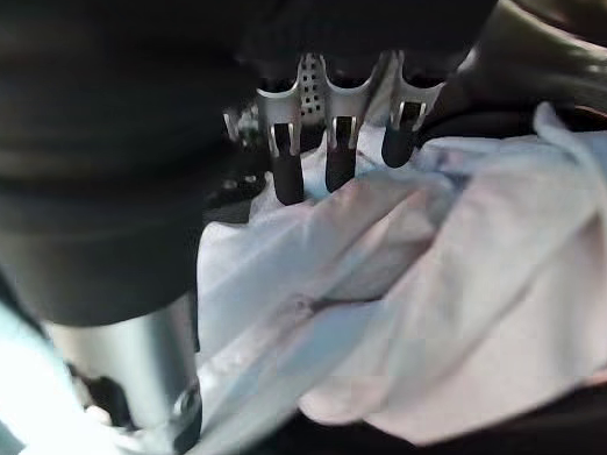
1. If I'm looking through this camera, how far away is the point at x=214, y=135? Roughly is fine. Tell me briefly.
From the viewpoint of this photo, the point at x=214, y=135 is 6 centimetres away.
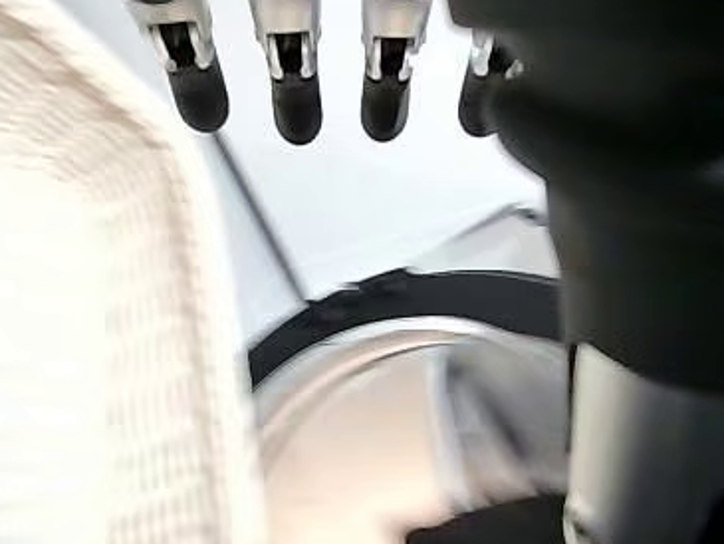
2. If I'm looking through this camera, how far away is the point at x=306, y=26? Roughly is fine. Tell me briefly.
From the viewpoint of this photo, the point at x=306, y=26 is 15 centimetres away.
